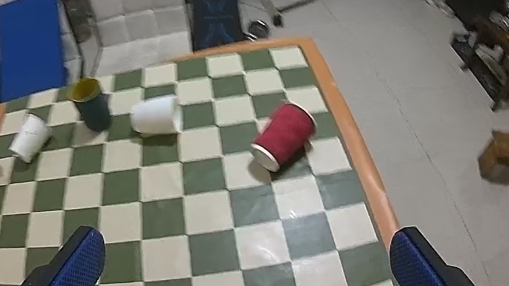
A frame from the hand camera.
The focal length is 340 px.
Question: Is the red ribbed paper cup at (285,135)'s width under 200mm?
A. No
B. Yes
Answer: B

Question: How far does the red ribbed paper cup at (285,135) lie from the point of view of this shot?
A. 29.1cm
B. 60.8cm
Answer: B

